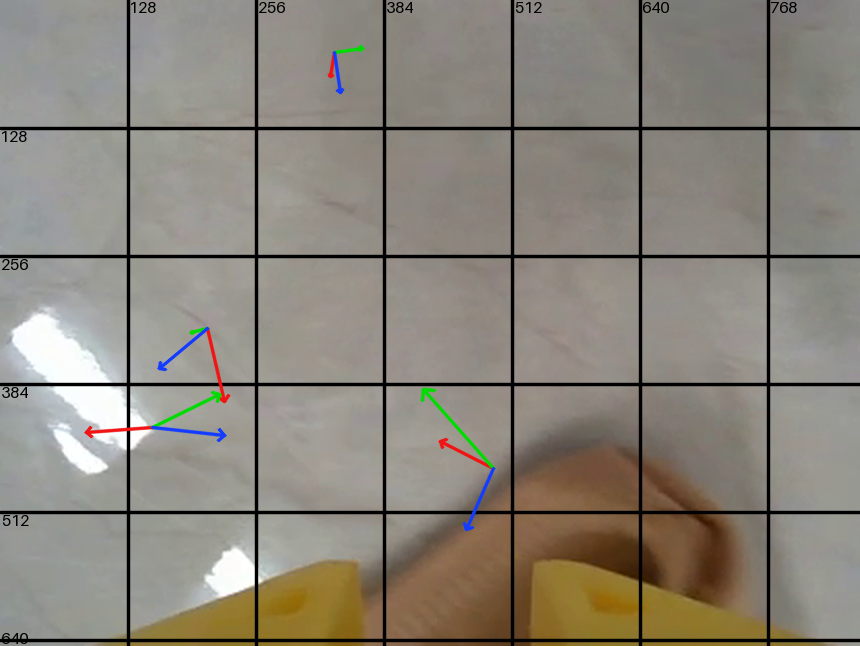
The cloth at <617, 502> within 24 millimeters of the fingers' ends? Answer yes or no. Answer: No
